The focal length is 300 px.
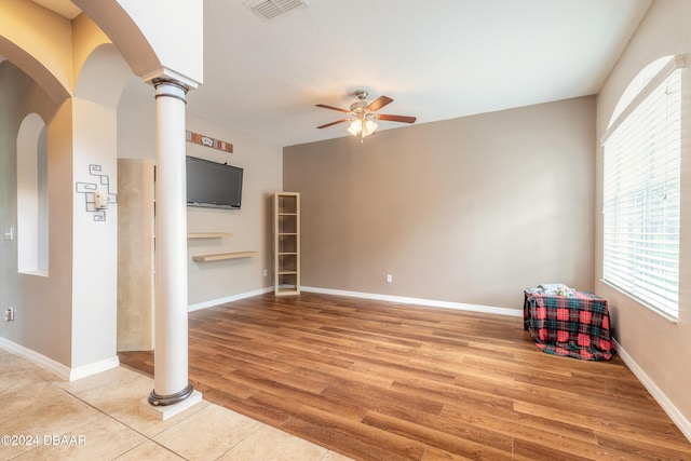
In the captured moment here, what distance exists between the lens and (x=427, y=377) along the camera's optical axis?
7.84 feet

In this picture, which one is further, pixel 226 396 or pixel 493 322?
pixel 493 322

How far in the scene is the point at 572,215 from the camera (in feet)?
12.3

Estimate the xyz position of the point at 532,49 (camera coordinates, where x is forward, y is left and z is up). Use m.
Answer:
(2.66, -1.66, 1.61)

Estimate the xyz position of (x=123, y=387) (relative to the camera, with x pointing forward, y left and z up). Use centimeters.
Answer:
(220, 163, -115)

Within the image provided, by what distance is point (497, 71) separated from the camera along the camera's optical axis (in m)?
3.07

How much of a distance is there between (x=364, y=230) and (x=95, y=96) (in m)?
3.77

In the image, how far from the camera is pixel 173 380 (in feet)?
6.22

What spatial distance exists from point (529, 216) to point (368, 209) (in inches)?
92.4

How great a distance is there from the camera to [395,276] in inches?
192

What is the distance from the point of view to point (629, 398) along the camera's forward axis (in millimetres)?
2076

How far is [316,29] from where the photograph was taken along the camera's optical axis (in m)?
2.41

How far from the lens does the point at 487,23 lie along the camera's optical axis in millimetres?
2322

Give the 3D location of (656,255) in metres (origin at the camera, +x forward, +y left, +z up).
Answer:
(2.18, -2.27, -0.18)

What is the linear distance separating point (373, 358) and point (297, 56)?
288cm

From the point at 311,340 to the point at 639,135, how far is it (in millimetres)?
3493

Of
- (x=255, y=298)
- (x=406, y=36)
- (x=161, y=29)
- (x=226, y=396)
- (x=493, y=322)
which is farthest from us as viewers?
(x=255, y=298)

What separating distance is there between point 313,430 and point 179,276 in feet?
4.09

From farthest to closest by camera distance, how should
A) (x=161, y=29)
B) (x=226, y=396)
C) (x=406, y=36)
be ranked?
(x=406, y=36) > (x=226, y=396) > (x=161, y=29)

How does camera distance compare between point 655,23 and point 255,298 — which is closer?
point 655,23

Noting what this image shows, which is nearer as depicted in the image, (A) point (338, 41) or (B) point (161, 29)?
(B) point (161, 29)

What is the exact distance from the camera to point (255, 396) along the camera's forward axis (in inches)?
82.9

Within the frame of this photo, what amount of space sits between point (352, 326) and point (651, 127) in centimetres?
327
